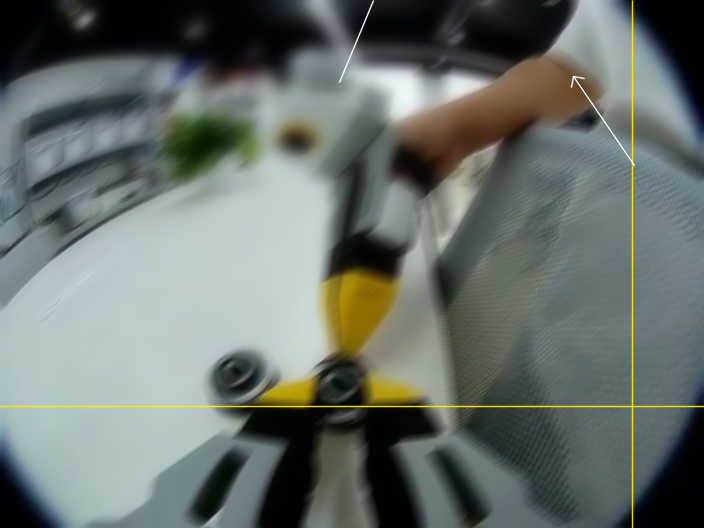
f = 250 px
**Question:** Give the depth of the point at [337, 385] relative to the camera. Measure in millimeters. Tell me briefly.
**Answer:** 128 millimeters, roughly.

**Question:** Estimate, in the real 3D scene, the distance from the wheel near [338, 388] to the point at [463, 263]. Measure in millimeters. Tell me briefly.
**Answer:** Somewhere around 165 millimeters.

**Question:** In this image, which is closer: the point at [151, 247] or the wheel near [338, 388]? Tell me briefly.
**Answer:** It looks like the wheel near [338, 388] is nearer.

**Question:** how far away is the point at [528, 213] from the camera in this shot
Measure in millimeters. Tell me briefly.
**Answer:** About 157 millimeters.

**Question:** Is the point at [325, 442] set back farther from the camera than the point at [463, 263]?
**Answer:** Nope

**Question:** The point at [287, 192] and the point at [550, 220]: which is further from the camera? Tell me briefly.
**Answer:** The point at [287, 192] is more distant.

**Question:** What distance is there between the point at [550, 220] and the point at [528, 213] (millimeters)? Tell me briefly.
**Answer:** Somewhere around 24 millimeters.

